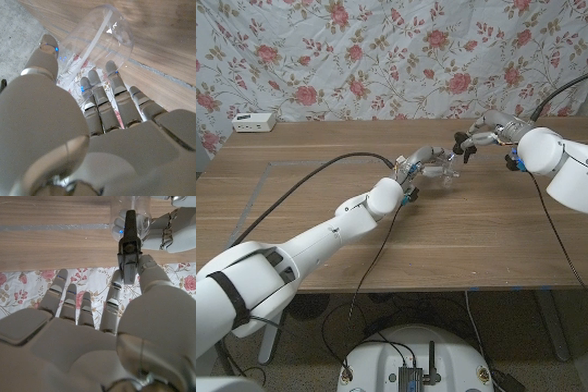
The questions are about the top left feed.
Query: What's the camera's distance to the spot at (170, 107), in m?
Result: 0.393m.
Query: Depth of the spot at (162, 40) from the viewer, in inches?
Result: 6.0in.
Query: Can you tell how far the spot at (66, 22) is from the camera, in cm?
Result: 33.7cm.
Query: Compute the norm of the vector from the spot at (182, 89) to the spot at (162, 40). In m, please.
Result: 0.117m.
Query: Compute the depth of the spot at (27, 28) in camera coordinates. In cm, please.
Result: 61.6cm.
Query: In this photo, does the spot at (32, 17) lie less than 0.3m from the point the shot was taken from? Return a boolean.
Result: False
